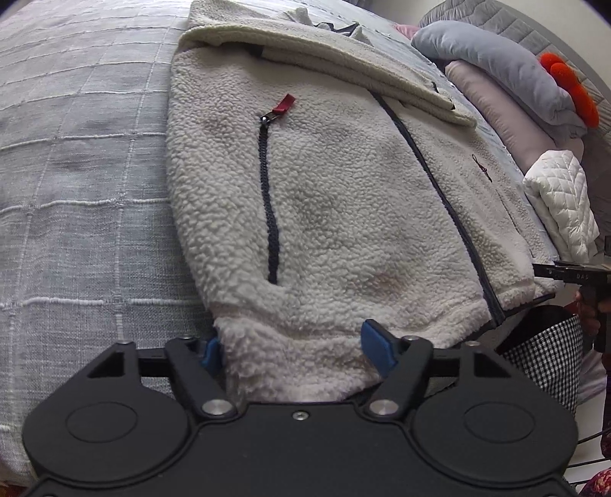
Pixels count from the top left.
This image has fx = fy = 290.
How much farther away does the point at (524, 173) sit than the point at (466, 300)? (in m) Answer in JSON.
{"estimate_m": 0.427}
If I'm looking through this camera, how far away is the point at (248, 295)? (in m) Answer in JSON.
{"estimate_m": 0.139}
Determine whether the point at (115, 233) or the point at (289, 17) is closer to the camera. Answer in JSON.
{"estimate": "point at (115, 233)"}
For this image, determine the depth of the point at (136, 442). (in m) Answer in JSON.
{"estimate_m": 0.042}
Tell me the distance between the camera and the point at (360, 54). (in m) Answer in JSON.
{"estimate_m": 0.367}
